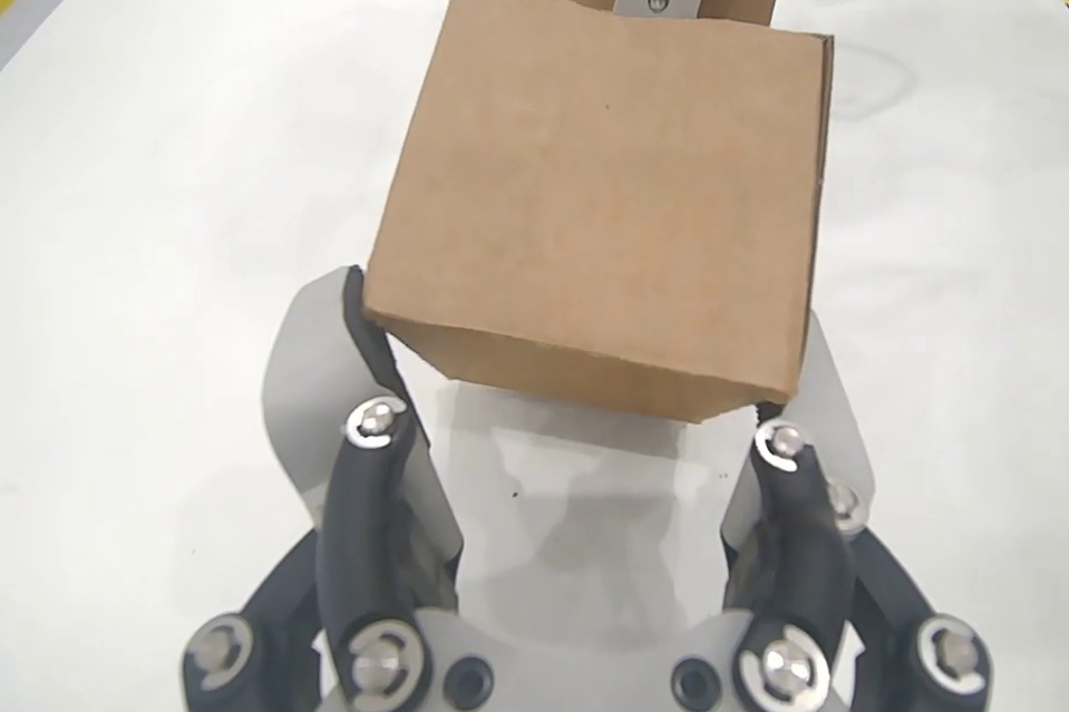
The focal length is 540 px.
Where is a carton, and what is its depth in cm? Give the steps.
Pixel: (599, 215)
Edges: (422, 88), (821, 170)
Size in pixels = sqrt((821 - 422)**2 + (170 - 88)**2) = 407 px
Physical size ~ 8.1 cm
Distance from the camera = focal length * physical size / size in pixels = 540 * 8.1 / 407 = 10.7 cm
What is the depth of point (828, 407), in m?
0.094
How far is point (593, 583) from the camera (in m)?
0.149
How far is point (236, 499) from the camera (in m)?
0.157
